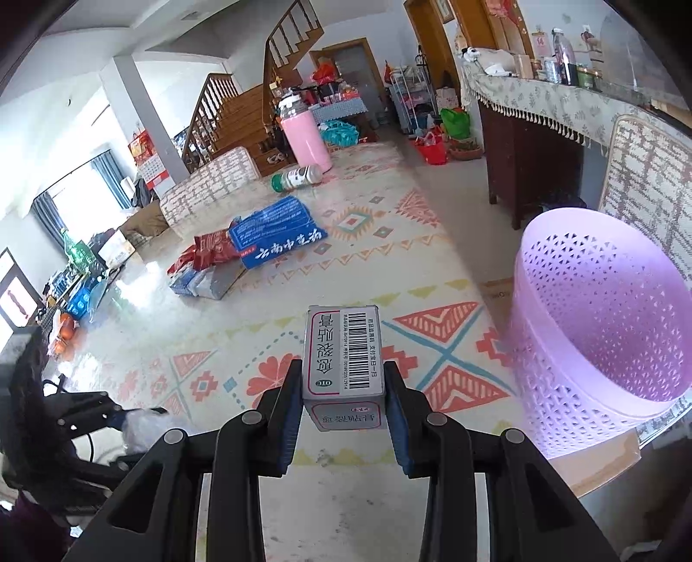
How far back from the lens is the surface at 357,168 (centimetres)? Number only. 48.4
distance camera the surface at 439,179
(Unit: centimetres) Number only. 201.9
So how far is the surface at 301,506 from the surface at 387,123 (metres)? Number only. 4.955
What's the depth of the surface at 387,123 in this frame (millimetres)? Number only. 3843
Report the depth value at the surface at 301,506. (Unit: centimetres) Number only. 12.1
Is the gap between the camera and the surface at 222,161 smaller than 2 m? yes
